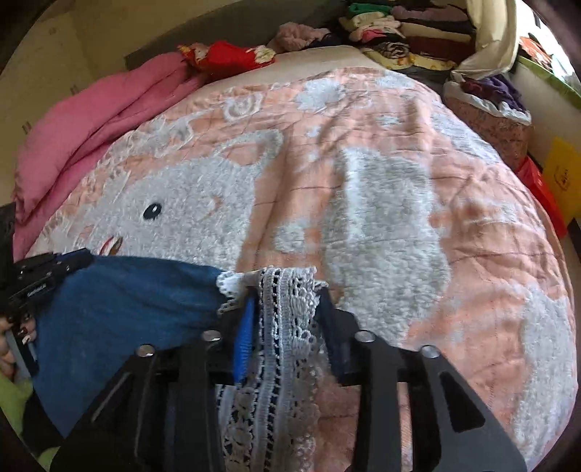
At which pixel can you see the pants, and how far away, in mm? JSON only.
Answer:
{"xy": [127, 301], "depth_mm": 126}

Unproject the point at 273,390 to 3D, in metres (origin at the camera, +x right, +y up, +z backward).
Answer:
(-0.006, -0.065, -0.079)

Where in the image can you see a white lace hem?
(286,326)

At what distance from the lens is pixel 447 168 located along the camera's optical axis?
0.487 ft

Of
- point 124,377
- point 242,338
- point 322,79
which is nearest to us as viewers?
point 124,377

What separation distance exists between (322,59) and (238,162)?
77.4 cm

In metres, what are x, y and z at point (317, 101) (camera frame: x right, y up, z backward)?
(0.047, 0.220, -0.308)

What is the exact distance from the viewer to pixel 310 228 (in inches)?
5.57

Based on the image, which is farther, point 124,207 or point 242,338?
point 124,207

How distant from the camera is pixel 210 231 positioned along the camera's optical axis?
16.6cm

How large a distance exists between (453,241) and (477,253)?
0.068 feet

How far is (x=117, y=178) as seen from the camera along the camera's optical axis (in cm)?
30.7

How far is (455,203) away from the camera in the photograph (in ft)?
0.43

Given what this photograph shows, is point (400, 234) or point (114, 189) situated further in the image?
point (114, 189)

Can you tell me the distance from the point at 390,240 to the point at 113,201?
0.36 m

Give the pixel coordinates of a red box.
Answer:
[541, 189]

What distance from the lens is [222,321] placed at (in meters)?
0.08

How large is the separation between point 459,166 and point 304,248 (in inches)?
6.29

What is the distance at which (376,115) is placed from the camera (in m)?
0.23

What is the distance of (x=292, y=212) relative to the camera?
0.15 metres
